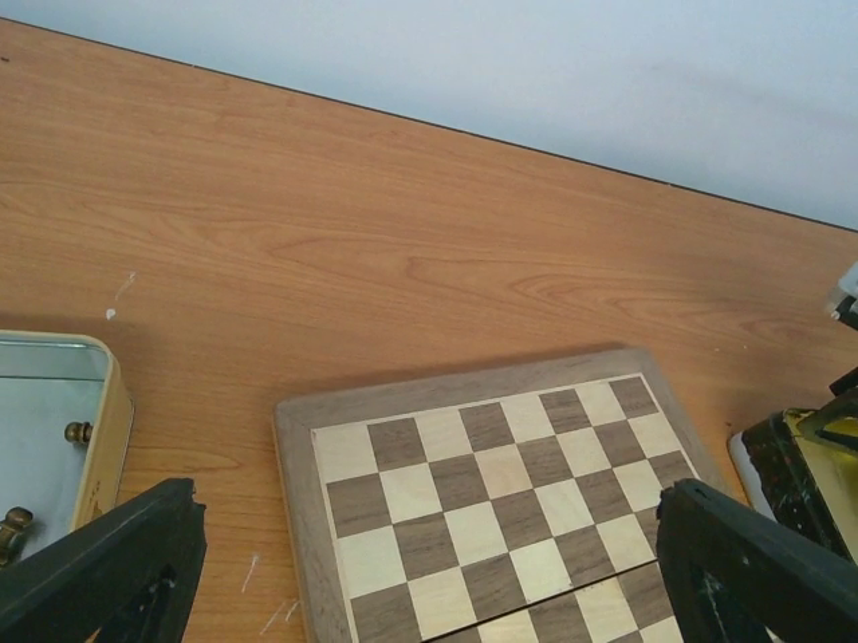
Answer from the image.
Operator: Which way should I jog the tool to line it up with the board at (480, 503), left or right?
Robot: From what I can see, right.
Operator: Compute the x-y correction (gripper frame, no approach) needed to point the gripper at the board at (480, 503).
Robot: Go 2.9 centimetres to the right and 15.2 centimetres down.
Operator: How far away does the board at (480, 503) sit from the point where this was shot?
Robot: 30.6 centimetres.
